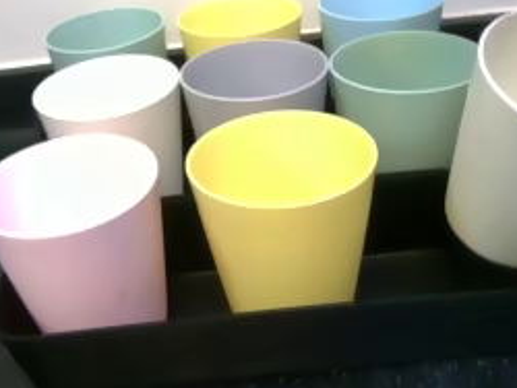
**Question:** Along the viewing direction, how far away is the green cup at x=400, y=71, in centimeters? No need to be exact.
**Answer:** 37 cm

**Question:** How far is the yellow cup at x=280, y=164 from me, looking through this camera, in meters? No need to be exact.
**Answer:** 0.30 m

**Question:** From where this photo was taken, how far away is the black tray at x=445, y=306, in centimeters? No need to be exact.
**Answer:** 26 cm

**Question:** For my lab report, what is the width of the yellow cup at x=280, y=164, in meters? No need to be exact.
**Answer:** 0.06 m

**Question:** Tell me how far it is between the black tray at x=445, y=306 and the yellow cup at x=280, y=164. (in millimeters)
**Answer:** 93 mm

